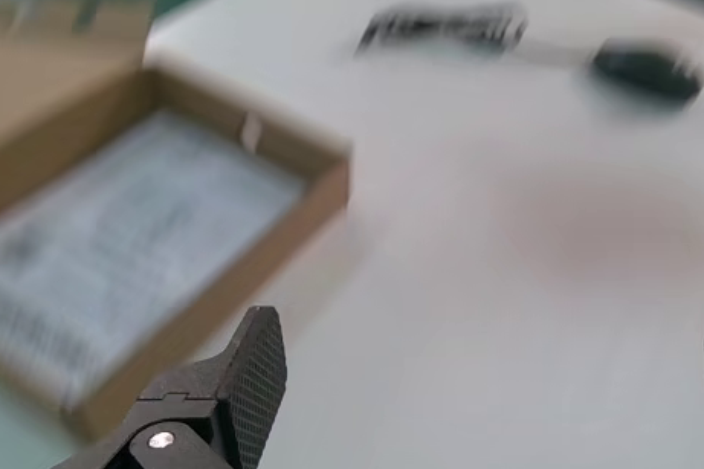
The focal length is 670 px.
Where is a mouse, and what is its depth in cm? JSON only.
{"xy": [642, 67], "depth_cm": 62.2}
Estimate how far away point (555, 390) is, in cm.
41.3
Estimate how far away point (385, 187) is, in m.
0.51
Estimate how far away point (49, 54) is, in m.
0.51
